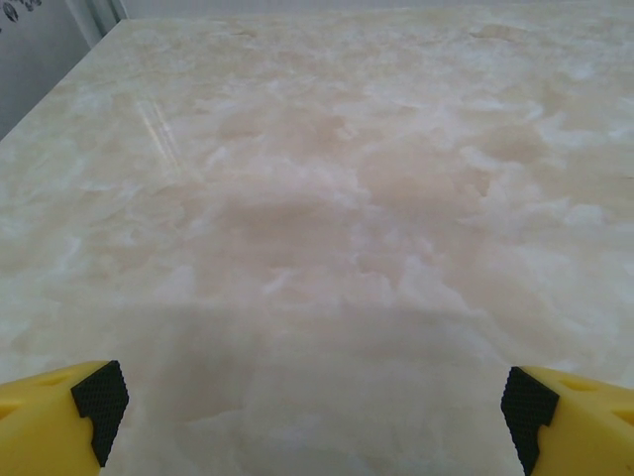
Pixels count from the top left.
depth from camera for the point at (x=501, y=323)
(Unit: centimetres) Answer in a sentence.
The depth is 16.1 centimeters.
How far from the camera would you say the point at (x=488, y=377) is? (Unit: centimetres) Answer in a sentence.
That's 14.8 centimeters.
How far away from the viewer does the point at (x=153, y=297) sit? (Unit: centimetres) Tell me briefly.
18.5 centimeters.
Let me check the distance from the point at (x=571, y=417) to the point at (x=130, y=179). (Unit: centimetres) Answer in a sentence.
That's roughly 24.6 centimeters.
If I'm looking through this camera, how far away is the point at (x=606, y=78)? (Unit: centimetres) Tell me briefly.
Close to 26.2 centimeters.
